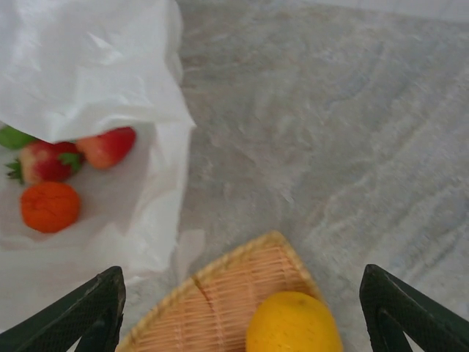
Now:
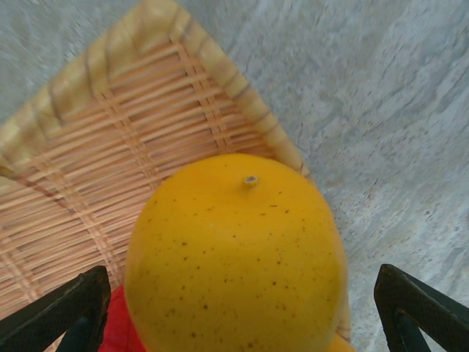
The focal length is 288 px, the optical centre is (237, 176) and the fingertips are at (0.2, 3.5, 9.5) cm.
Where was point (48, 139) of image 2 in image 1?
[219, 274]
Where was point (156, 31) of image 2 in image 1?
[272, 241]
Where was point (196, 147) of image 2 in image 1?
[277, 290]
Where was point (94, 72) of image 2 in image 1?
[246, 251]
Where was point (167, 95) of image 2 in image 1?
[270, 264]
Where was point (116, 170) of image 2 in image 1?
[239, 294]
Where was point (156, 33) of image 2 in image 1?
[272, 242]
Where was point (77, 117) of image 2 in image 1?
[232, 267]
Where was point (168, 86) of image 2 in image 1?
[271, 261]
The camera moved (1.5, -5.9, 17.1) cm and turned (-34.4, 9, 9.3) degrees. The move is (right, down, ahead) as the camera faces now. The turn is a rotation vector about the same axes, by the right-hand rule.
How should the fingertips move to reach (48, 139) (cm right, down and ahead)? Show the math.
Same point in image 1: (219, 274)
Lens distortion: small
Without the rotation = (219, 274) rotated by (34.4, -9, -9.3) degrees = (174, 102)
Disparity in x = 174 - 48 = 126 px
Pixels from centre = 174 - 237 = -63 px
Depth = (focal length · move right - pixels from centre · move ahead) / disparity = (288 · 1.5 - (-63) · 17.1) / 126 = (432 - (-1077.3)) / 126 = 1509.3 / 126 = 12.0 cm
Right of the camera = (x - centre x) · depth / focal length = (48 - 237) · 12.0 / 288 = -7.9 cm
Down from the camera = (y - centre y) · depth / focal length = (139 - 176) · 12.0 / 288 = -1.5 cm
From the fingertips = (right, down, depth) - fingertips = (-7.9, -1.5, 12.0) - (0.2, 3.5, 9.5) = (-8.1, -5.0, 2.5) cm
Would the fingertips close on that exact spot? no
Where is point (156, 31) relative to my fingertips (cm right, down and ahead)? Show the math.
Same point in image 1: (272, 241)
Lens distortion: small
Without the rotation = (272, 241) rotated by (34.4, -9, -9.3) degrees = (222, 59)
Disparity in x = 222 - 156 = 66 px
Pixels from centre = 222 - 237 = -15 px
Depth = (focal length · move right - pixels from centre · move ahead) / disparity = (288 · 1.5 - (-15) · 17.1) / 66 = (432 - (-256.5)) / 66 = 688.5 / 66 = 10.4 cm
Right of the camera = (x - centre x) · depth / focal length = (156 - 237) · 10.4 / 288 = -2.9 cm
Down from the camera = (y - centre y) · depth / focal length = (31 - 176) · 10.4 / 288 = -5.2 cm
From the fingertips = (right, down, depth) - fingertips = (-2.9, -5.2, 10.4) - (0.2, 3.5, 9.5) = (-3.1, -8.7, 0.9) cm
Would the fingertips close on that exact spot? no
